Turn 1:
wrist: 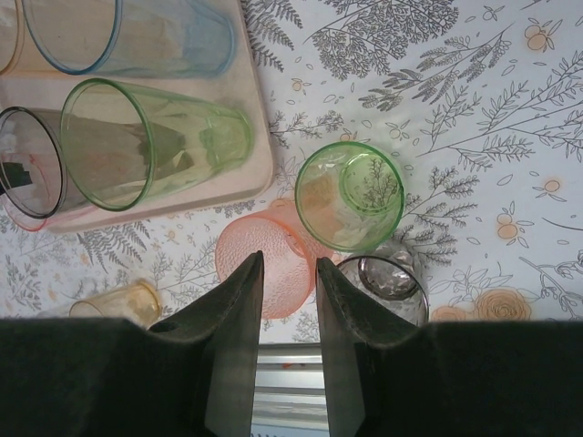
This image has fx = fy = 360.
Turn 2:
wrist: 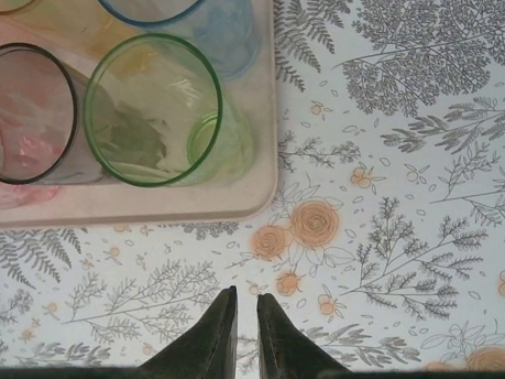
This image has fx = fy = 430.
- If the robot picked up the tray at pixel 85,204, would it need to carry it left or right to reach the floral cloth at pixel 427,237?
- right
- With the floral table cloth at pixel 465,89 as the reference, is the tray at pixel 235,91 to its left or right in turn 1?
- left
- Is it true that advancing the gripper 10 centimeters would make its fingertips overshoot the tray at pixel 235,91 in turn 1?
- no
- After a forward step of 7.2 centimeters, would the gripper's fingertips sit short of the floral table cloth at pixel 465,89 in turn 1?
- yes
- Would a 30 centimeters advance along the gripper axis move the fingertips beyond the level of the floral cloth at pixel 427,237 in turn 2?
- yes
